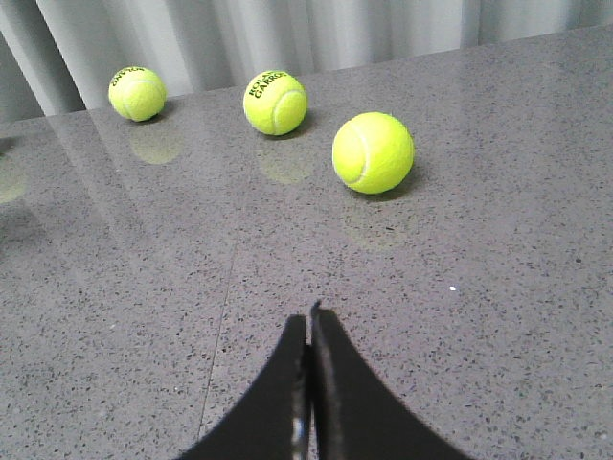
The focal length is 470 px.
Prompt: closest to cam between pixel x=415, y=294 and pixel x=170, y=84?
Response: pixel x=415, y=294

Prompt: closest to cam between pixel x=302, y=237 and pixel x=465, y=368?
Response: pixel x=465, y=368

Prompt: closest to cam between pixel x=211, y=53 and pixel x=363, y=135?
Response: pixel x=363, y=135

